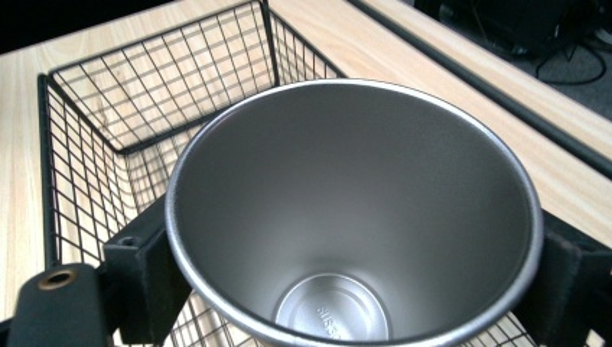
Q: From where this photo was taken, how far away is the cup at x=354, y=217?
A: Approximately 11.2 cm.
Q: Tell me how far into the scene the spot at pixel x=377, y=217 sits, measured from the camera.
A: Approximately 10.8 cm.
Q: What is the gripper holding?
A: The gripper is holding a metal cup.
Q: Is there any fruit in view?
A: No, there is no fruit in view.
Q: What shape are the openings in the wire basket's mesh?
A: The openings in the mesh are four-sided, like small squares or rectangles.
